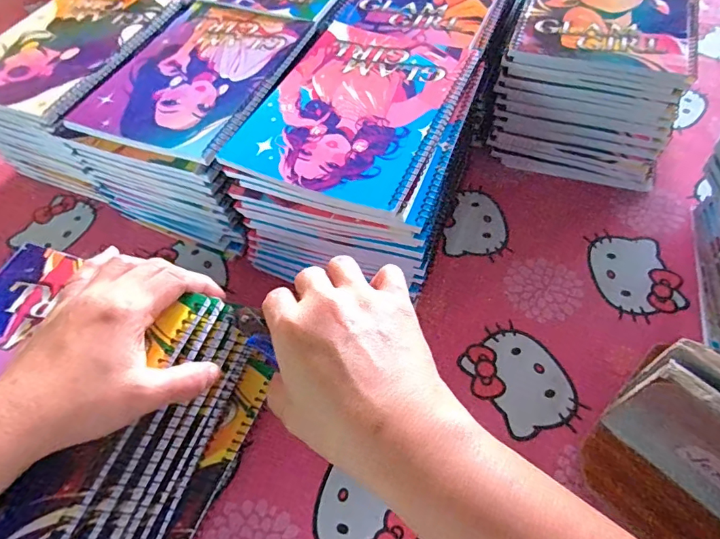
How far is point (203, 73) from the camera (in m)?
0.421
